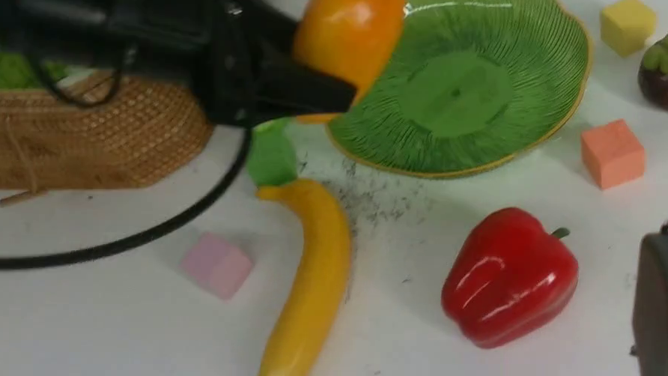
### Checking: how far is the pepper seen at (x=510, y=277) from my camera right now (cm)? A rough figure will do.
43 centimeters.

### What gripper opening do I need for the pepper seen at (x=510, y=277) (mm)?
About 84 millimeters.

